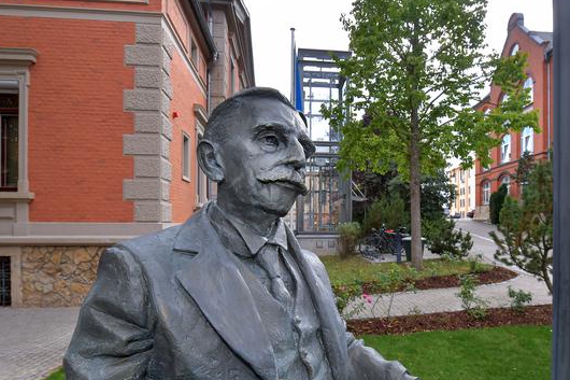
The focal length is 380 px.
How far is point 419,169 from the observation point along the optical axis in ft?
44.3

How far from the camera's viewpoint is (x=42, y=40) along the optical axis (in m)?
9.59

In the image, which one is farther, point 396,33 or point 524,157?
point 524,157

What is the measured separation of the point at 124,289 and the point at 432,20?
40.3ft

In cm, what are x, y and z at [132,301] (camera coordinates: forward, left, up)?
(103, 39, -29)

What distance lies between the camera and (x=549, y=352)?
5.18 metres

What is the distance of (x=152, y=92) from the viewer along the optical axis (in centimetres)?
945

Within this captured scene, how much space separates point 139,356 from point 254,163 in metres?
0.60

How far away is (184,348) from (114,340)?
17cm

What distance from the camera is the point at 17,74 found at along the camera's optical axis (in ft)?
31.2

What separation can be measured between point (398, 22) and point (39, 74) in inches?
363

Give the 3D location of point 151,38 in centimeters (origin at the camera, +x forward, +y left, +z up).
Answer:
(962, 300, 345)

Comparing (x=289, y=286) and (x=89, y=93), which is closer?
(x=289, y=286)

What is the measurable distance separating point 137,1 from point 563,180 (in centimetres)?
980

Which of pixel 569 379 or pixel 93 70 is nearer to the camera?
pixel 569 379

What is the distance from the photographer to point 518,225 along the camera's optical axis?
21.5 ft

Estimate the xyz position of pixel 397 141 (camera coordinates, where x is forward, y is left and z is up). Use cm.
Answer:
(1229, -369, 155)

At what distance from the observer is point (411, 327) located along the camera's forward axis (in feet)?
21.6

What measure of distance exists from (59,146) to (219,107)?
9363 mm

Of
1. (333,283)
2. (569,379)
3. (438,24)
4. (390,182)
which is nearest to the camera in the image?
(569,379)

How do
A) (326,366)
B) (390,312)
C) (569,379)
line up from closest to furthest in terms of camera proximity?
(326,366), (569,379), (390,312)

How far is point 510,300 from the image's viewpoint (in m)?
8.12

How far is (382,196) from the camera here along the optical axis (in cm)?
2006
